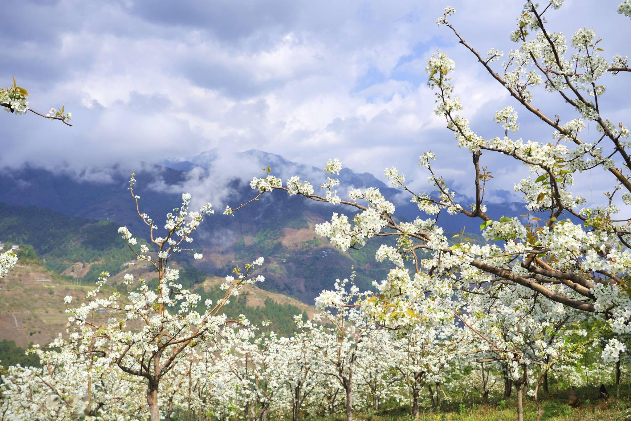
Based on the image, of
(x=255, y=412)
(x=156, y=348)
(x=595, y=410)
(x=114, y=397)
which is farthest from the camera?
(x=255, y=412)

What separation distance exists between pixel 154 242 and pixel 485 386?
2413 cm

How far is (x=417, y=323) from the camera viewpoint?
4.28 m

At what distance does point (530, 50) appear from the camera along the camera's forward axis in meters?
5.46

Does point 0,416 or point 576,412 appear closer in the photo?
point 576,412

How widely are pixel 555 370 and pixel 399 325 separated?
1569 centimetres

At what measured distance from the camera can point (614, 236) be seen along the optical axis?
4.82 metres

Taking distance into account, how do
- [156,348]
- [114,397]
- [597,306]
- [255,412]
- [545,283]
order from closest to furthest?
[597,306]
[545,283]
[156,348]
[114,397]
[255,412]

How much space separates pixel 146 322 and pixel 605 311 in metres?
11.1

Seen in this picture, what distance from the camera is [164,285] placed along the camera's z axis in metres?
10.9

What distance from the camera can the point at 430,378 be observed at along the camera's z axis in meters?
20.0

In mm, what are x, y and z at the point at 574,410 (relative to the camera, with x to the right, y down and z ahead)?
(11603, 8962, 15086)

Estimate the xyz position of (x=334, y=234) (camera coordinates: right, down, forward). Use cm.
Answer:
(30, 38, 527)

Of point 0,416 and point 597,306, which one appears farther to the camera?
point 0,416

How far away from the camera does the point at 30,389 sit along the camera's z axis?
20.2 meters

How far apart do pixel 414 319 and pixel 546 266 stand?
7.73 feet

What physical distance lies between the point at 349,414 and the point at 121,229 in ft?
50.2

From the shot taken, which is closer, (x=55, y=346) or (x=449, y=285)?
(x=449, y=285)

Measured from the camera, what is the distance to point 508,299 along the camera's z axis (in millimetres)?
7031

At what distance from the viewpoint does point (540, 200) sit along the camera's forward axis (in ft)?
17.7

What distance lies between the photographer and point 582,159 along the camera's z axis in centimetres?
491

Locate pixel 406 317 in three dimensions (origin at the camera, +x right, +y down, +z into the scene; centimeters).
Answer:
(112, 132, 415)

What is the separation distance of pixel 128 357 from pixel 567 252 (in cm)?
1526
